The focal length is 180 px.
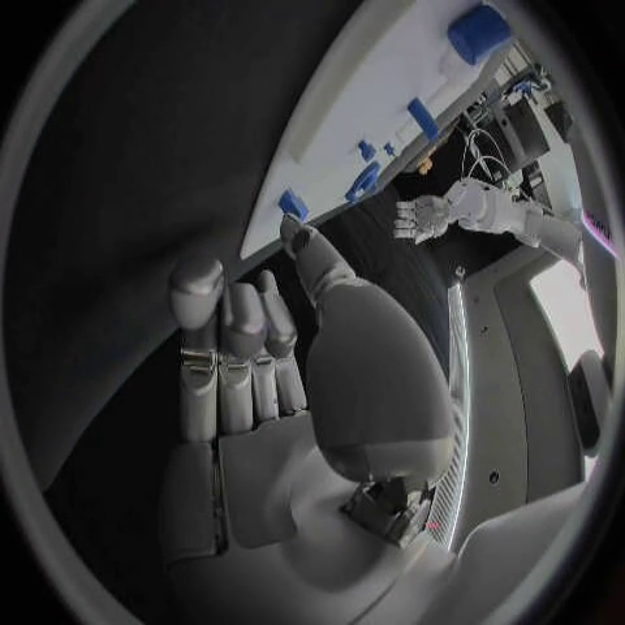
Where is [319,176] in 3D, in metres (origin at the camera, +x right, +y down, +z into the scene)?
(0.012, -0.110, 0.157)

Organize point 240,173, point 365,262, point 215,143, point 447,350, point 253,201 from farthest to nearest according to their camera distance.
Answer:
point 447,350, point 365,262, point 253,201, point 240,173, point 215,143

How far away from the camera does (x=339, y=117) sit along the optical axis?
7.5 cm

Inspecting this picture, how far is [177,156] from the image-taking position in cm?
5.0

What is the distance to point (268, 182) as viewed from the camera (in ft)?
0.352

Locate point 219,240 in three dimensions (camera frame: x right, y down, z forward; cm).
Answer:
(-7.0, -4.7, 12.6)

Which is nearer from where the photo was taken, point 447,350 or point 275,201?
point 275,201

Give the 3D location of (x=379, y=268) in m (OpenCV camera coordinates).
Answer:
(0.541, -0.265, 1.243)

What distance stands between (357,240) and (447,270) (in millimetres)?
2149

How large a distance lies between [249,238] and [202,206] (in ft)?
0.237

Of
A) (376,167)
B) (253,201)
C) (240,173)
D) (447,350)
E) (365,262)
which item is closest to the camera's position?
(240,173)

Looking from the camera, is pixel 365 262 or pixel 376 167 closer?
pixel 376 167

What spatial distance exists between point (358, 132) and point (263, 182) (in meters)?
0.078

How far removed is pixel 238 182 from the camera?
0.094 m

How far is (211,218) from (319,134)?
3.08 inches

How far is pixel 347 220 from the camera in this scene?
46.40 inches

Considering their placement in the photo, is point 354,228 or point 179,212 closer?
point 179,212

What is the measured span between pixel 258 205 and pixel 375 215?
63.28 inches

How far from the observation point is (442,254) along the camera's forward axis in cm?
219.4

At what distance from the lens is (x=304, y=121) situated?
7.4 cm

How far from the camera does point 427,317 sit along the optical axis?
153.9 centimetres

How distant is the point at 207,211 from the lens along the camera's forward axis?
0.300ft

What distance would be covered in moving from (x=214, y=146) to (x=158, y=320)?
0.130 meters
